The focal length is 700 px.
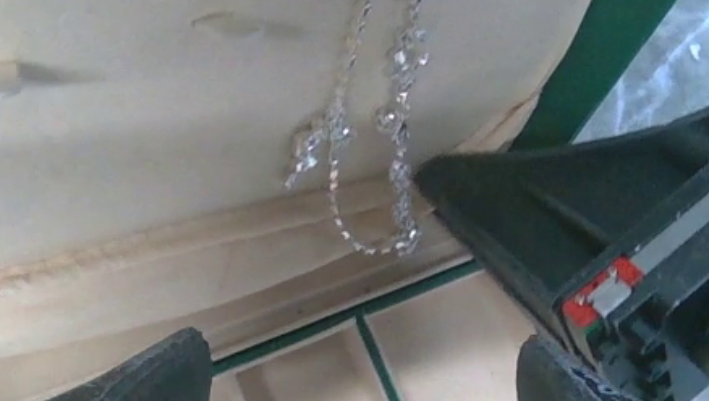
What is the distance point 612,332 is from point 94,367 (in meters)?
0.155

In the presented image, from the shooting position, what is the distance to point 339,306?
0.243 metres

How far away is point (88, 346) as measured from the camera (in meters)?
0.219

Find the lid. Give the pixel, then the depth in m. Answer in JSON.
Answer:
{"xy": [29, 20], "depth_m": 0.121}

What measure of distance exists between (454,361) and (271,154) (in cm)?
12.1

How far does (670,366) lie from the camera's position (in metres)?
0.165

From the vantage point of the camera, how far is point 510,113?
0.231m

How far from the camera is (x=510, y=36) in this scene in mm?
192

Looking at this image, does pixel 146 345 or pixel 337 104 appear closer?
pixel 337 104

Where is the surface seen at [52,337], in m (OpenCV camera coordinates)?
(-0.089, 0.041, 0.208)

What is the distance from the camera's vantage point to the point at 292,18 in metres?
0.149

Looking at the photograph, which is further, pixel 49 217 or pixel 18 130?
pixel 49 217

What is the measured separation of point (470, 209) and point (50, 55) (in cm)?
12.8

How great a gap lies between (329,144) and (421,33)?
42 millimetres

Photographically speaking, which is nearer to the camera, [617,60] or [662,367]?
[662,367]

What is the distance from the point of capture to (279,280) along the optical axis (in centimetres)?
23.3

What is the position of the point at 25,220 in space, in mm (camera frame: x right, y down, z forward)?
(-76, 5, 165)

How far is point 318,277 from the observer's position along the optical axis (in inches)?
9.57
